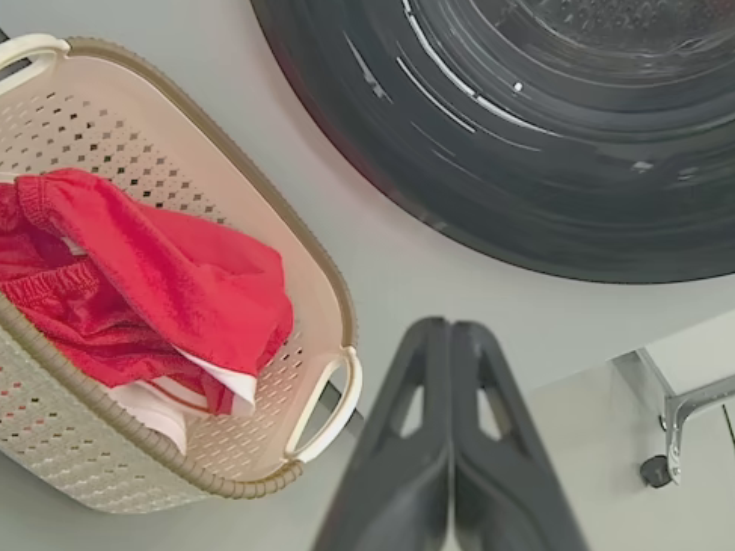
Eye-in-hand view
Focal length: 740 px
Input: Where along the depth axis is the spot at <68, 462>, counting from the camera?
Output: The depth is 449 millimetres.
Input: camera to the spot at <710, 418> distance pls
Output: Somewhere near 1582 millimetres.
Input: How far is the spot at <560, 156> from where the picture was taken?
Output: Somewhere near 470 millimetres.
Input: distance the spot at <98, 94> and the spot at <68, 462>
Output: I'd say 237 millimetres.
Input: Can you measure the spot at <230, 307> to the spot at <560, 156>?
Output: Approximately 233 millimetres.
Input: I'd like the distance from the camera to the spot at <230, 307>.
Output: Roughly 479 millimetres from the viewpoint.
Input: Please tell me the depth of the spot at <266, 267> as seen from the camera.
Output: Close to 514 millimetres.
